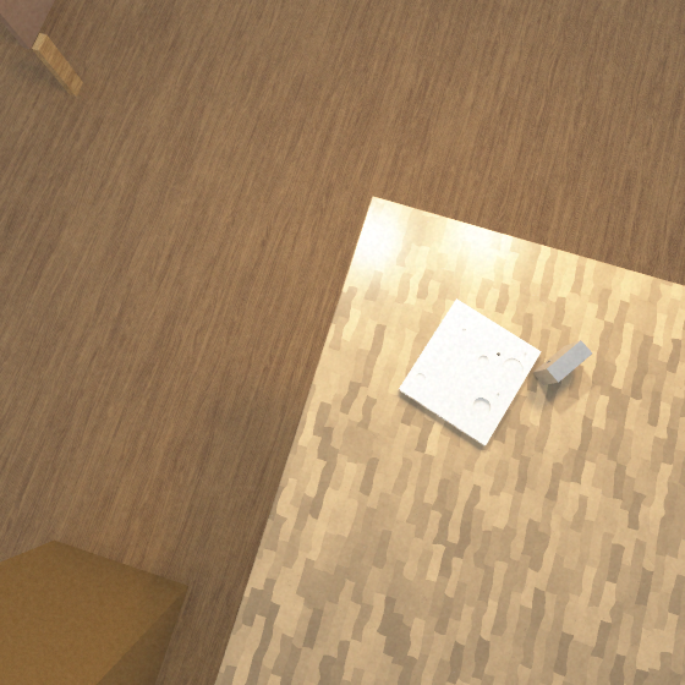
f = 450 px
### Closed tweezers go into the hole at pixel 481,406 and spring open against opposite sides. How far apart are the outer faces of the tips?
3.4 cm.

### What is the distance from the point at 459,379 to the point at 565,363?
18.4 cm.

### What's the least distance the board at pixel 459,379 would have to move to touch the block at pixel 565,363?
1.0 cm.

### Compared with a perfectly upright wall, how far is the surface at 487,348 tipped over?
90°.

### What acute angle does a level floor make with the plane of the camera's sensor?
10°.

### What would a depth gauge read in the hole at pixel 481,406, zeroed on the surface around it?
0.8 cm.

